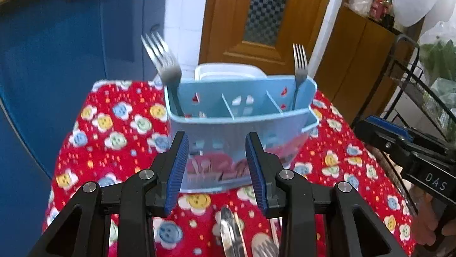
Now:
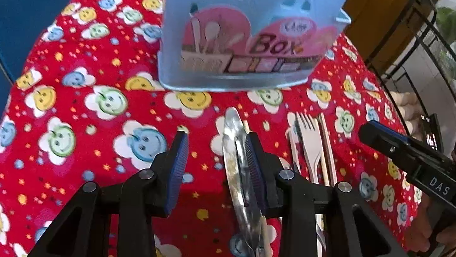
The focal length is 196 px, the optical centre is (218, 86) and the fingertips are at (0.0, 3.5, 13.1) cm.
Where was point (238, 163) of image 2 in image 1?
[232, 240]
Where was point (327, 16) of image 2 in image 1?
[295, 129]
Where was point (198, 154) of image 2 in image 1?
[204, 237]
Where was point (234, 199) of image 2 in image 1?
out of view
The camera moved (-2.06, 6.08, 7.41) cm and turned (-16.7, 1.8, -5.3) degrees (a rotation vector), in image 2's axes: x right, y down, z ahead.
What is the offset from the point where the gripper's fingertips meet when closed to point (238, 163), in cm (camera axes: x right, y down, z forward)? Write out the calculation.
In image 1: (232, 240)
Lens distortion: too large to triangulate
Depth ≈ 14.2 cm
Right of the camera ≈ 1.6 cm
Down from the camera ≈ 5.9 cm
From the fingertips = (right, down, depth) - fingertips = (1.6, 5.9, 14.2) - (0.0, 3.5, 13.1) = (1.6, 2.4, 1.1) cm
Would the fingertips close on that exact spot? no
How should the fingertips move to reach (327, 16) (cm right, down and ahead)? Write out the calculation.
In image 1: (295, 129)
Lens distortion: too large to triangulate
Depth ≈ 14.7 cm
Right of the camera ≈ 9.7 cm
Down from the camera ≈ -6.2 cm
From the fingertips = (right, down, depth) - fingertips = (9.7, -6.2, 14.7) - (0.0, 3.5, 13.1) = (9.7, -9.7, 1.6) cm
Would the fingertips close on that exact spot? no
